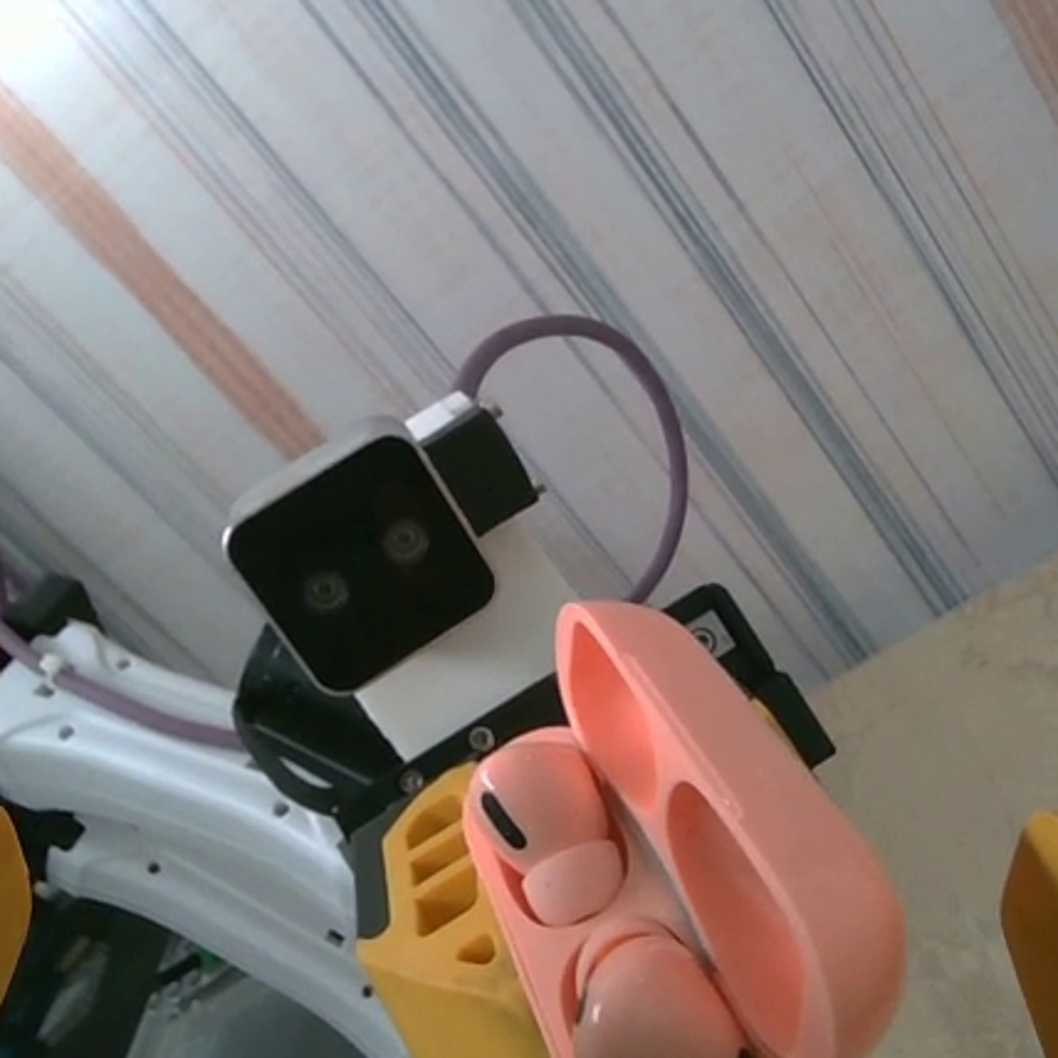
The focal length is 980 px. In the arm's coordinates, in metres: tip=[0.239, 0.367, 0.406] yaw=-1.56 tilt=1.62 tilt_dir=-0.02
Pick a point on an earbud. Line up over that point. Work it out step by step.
Earbud: at (542, 804)
Where the gripper would land: (608, 954)
Error right in the image ≈ -0.003 m
Error up in the image ≈ 0.017 m
Image right, in the arm's axes = (cos(yaw), sin(yaw)) = (cos(-1.56), sin(-1.56)) = (0.011, -1.000)
Image up, in the arm's axes = (-sin(yaw), cos(yaw)) = (1.000, 0.011)
Move = error right * image right + error up * image up = -0.003 * (0.011, -1.000) + 0.017 * (1.000, 0.011) = (0.017, 0.003) m
Goal = tip + move = (0.239, 0.367) + (0.017, 0.003) = (0.256, 0.370) m
Length of the move = sqrt(0.017^2 + 0.003^2) = 0.017 m
Lined up before moving (within 0.02 m)? 0.017 < 0.02, so yes
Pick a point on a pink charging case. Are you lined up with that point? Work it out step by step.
Pink charging case: at (826, 980)
Where the gripper would land: (608, 954)
Error right in the image ≈ 0.022 m
Error up in the image ≈ -0.015 m
Image right, in the arm's axes = (cos(yaw), sin(yaw)) = (cos(-1.56), sin(-1.56)) = (0.011, -1.000)
Image up, in the arm's axes = (-sin(yaw), cos(yaw)) = (1.000, 0.011)
Move = error right * image right + error up * image up = 0.022 * (0.011, -1.000) + (-0.015) * (1.000, 0.011) = (-0.015, -0.022) m
Goal = tip + move = (0.239, 0.367) + (-0.015, -0.022) = (0.224, 0.345) m
Length of the move = sqrt((-0.015)^2 + (-0.022)^2) = 0.027 m
Lined up (within 0.02 m)? 0.027 >= 0.02, so no
